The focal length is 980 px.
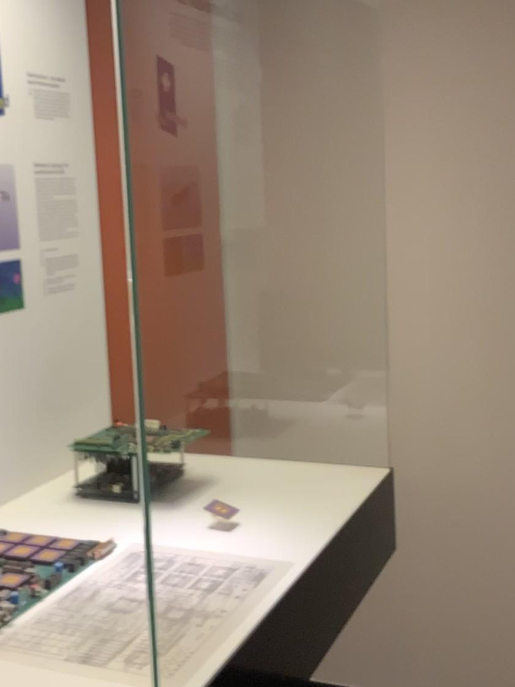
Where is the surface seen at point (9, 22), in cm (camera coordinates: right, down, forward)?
(-41, -54, 161)

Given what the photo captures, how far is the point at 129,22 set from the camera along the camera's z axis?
82.5 inches

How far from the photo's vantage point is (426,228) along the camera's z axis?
7.82 feet

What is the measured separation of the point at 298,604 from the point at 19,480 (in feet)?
2.12

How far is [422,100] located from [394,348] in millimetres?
601

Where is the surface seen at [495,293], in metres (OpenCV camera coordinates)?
(0.56, -0.12, 2.35)

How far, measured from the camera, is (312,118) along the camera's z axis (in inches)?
96.2

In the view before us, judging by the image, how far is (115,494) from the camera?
5.34 feet

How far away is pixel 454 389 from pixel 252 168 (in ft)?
2.47

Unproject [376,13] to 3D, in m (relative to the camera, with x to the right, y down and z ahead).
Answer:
(0.28, -0.79, 2.34)

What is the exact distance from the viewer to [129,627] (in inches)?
45.4

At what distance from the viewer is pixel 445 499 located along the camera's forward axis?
8.13 feet

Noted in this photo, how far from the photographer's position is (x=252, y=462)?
5.94 ft

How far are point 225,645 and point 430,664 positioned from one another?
5.13 feet

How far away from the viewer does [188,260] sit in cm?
239

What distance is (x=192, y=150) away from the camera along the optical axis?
2.34 m
